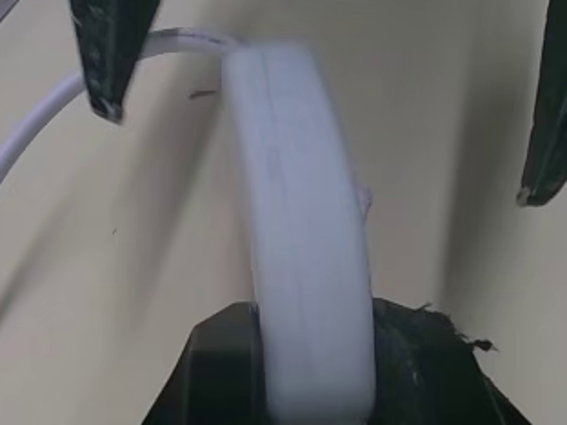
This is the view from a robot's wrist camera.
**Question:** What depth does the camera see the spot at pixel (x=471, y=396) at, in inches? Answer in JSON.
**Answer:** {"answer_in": 2.8}

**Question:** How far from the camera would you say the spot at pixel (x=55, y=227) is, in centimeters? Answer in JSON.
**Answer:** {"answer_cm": 16.8}

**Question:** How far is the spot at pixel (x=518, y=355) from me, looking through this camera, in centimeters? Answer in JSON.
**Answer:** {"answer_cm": 13.8}

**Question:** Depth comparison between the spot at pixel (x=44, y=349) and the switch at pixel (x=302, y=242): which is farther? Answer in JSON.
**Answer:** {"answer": "spot at pixel (x=44, y=349)"}

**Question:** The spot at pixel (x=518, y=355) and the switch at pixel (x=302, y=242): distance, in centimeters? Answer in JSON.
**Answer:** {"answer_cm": 7.5}

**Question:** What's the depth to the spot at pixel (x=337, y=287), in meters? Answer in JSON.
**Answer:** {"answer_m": 0.081}

